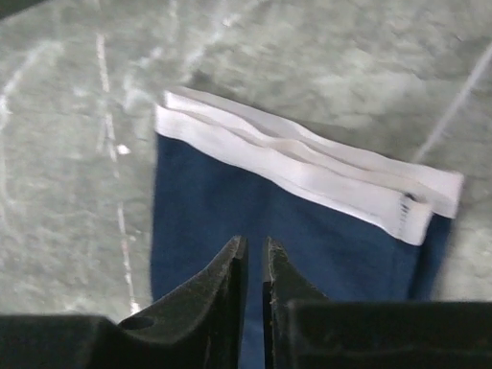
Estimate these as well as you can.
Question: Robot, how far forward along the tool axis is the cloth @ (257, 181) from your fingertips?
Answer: 5.0 centimeters.

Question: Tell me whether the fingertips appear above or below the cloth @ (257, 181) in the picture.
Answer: Below.

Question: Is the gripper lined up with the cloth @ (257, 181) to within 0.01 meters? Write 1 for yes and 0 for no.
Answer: 0

